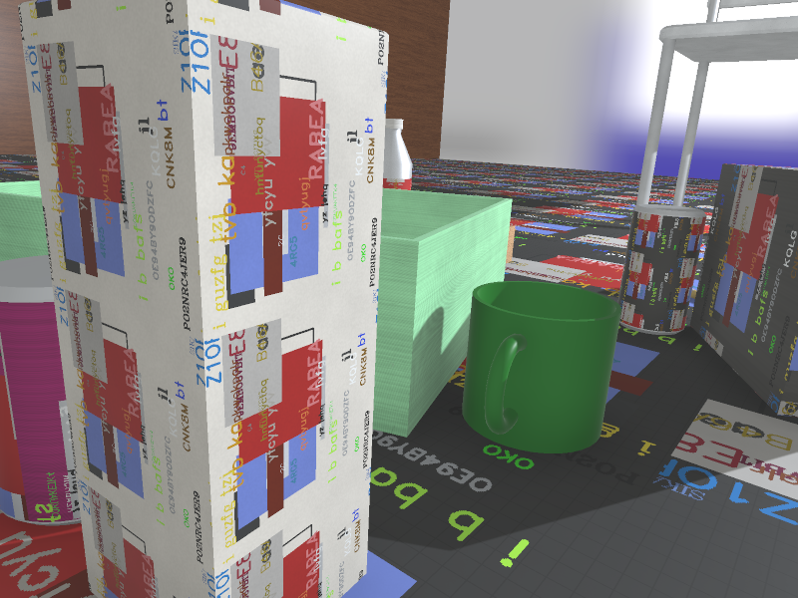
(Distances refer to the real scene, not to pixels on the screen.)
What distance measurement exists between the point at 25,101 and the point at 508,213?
3.140 metres

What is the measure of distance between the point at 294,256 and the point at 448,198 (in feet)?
1.489

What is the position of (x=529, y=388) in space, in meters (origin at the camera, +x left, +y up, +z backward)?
(-0.075, -0.051, -0.322)

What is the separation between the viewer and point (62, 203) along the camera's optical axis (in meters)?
0.168

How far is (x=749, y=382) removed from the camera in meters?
0.442

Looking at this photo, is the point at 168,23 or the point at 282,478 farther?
the point at 282,478

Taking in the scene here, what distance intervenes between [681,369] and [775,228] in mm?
130

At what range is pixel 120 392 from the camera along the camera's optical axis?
0.559ft

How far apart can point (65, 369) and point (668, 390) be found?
40.0 centimetres

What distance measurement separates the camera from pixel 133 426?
0.170 m

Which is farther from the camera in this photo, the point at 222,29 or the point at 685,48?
the point at 685,48

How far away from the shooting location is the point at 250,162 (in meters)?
0.141

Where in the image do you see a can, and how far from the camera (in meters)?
(660, 267), 0.536 meters

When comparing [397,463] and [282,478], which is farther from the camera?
[397,463]

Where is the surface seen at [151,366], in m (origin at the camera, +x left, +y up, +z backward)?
(0.069, -0.019, -0.157)

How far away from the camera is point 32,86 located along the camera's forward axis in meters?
0.164

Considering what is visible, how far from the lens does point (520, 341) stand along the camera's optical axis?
0.306m

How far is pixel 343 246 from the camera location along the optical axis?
178 mm
